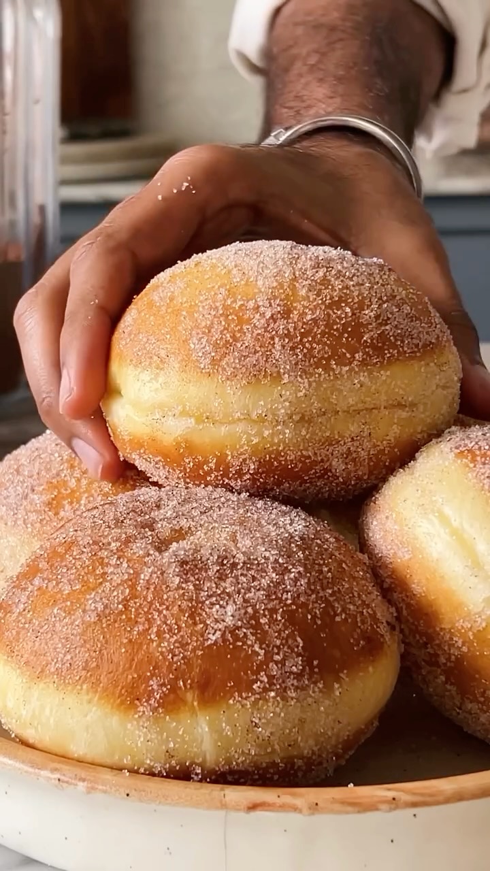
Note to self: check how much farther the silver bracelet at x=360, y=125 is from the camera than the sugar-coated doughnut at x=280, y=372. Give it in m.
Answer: 0.234
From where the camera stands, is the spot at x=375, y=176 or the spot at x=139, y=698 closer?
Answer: spot at x=139, y=698
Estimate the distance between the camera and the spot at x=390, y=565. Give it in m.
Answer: 0.391
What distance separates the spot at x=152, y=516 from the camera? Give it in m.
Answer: 0.386
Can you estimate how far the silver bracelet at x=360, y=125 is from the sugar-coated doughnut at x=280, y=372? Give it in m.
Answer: 0.262
